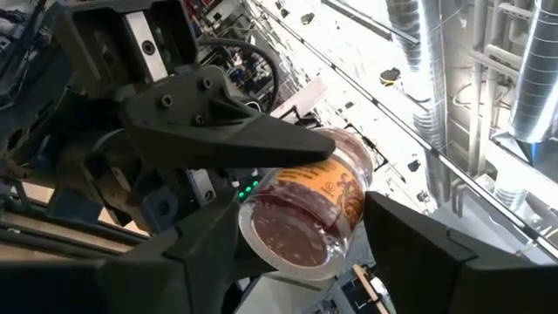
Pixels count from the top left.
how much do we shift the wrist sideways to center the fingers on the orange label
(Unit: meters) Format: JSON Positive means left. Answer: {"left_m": -0.006}
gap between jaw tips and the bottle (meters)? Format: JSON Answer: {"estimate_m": 0.021}
